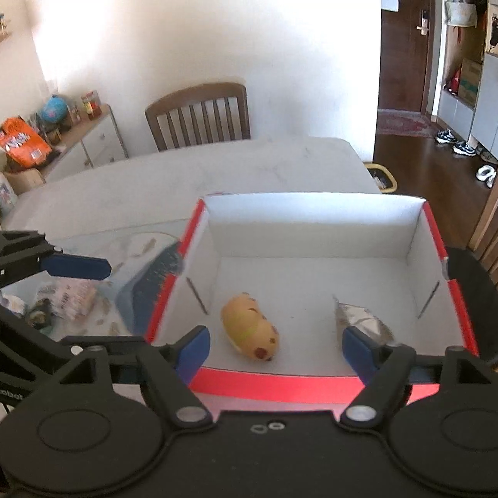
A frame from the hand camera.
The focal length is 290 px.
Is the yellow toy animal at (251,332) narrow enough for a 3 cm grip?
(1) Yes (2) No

(2) No

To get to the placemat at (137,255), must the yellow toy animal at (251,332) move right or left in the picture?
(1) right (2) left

(2) left

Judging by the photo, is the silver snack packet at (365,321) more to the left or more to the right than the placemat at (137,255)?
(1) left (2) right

(2) right

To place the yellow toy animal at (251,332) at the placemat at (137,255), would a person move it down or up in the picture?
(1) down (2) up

(2) up

